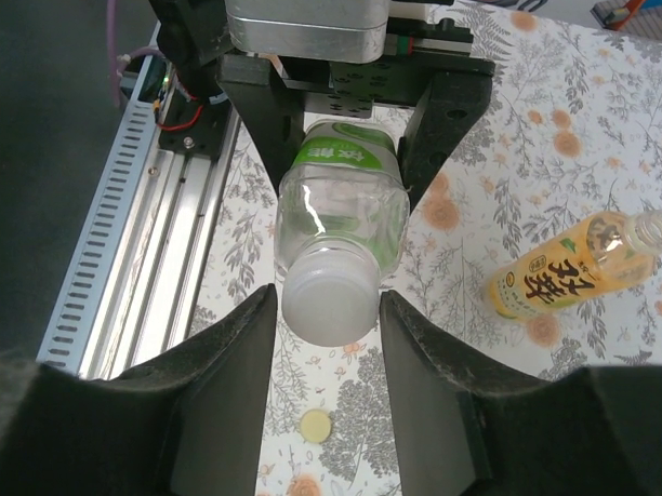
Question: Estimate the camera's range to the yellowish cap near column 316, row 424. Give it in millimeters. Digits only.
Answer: 413

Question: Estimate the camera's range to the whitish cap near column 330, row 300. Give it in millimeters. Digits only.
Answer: 142

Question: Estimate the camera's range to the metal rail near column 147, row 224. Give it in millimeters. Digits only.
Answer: 457

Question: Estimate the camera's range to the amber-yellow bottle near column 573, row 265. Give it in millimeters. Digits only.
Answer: 335

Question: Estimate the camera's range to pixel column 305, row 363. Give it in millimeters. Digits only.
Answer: 431

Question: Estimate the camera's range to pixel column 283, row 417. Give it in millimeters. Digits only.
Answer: 411

